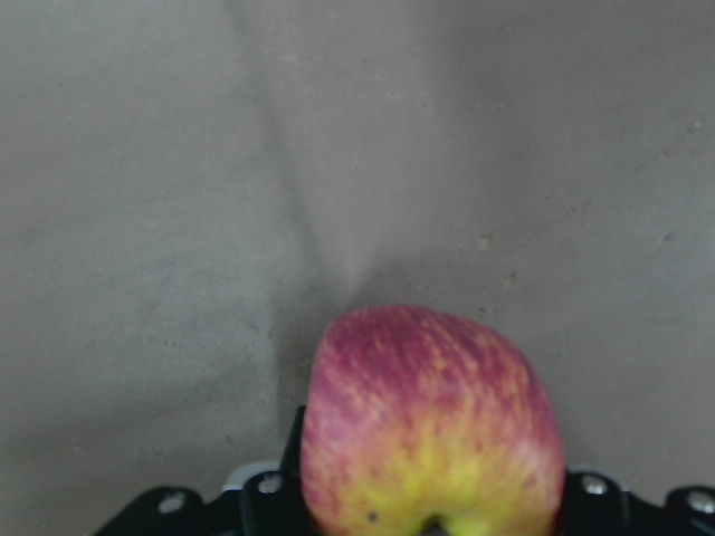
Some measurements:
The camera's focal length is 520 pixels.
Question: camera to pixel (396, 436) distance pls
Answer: About 96 mm from the camera.

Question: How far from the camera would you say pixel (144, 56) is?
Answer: Pixel (144, 56) sits about 138 mm away.

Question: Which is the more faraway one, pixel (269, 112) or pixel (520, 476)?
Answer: Pixel (269, 112), I'd say.

